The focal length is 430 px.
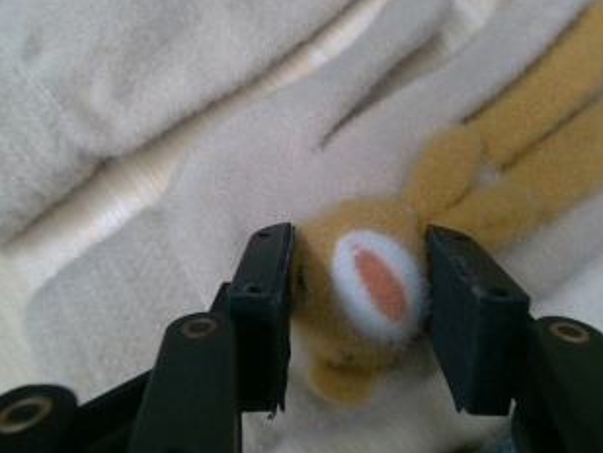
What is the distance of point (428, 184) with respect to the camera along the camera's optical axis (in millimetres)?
91

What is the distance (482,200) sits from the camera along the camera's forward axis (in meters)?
0.089

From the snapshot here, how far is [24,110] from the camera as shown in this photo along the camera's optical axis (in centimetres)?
12.9

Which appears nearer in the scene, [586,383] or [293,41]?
[586,383]

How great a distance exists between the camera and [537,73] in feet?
0.318

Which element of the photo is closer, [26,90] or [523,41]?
[523,41]

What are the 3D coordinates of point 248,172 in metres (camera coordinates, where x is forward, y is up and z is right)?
(0.110, 0.014, -0.013)

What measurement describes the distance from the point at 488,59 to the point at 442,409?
9.1 cm

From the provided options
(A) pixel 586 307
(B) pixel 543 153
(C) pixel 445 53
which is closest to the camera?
(B) pixel 543 153

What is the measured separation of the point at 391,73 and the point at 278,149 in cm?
5.2

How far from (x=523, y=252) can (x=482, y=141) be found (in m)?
0.043

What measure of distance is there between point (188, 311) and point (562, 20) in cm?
11.2

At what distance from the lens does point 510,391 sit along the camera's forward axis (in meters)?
0.068

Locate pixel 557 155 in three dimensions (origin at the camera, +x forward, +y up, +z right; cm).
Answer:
(9.3, 1.6, 5.8)

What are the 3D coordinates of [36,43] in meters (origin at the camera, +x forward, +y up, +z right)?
(0.131, 0.055, -0.081)

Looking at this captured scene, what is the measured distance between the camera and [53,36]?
0.130 meters

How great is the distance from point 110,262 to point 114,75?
0.057 metres

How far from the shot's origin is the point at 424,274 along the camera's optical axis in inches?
3.31

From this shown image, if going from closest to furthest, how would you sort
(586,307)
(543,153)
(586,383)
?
(586,383)
(543,153)
(586,307)

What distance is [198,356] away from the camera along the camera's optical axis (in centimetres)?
6.1

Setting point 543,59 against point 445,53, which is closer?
point 543,59

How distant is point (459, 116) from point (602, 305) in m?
0.068

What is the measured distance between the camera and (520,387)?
0.064m
